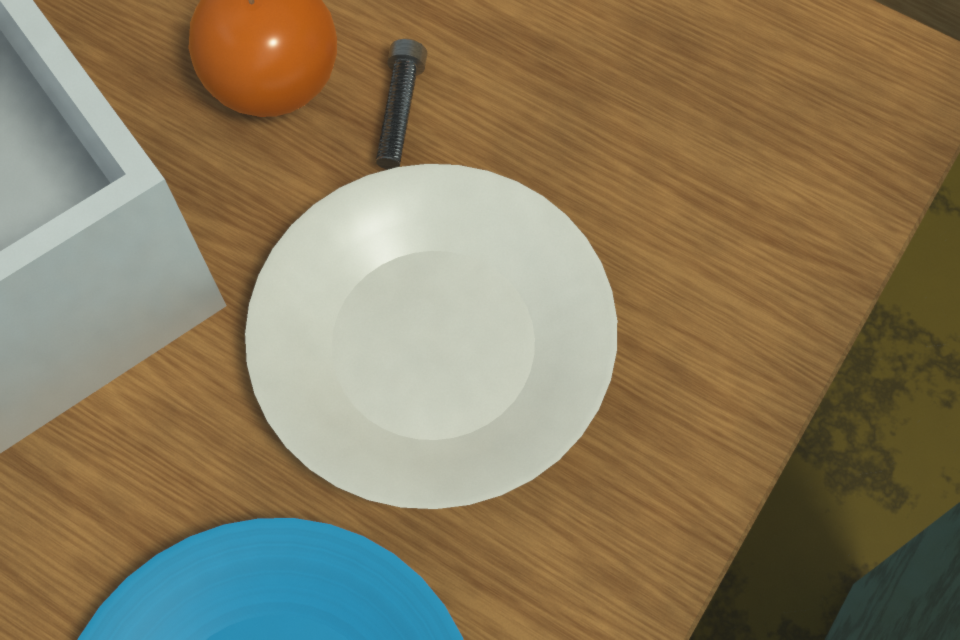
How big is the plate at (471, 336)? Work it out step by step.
Physical span ≈ 16.1 cm
Edge pixels: (245, 336), (616, 336)
Span in pixels = 616 - 245 = 371 px
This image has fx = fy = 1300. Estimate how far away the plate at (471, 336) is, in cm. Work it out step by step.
Distance from the camera = focal length · physical span / span in pixels = 1300 · 16.1 / 371 = 56.4 cm
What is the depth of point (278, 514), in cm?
55.7
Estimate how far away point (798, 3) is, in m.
0.655
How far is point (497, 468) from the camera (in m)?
0.546
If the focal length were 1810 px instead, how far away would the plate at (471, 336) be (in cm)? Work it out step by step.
Distance from the camera = focal length · physical span / span in pixels = 1810 · 16.1 / 371 = 78.5 cm
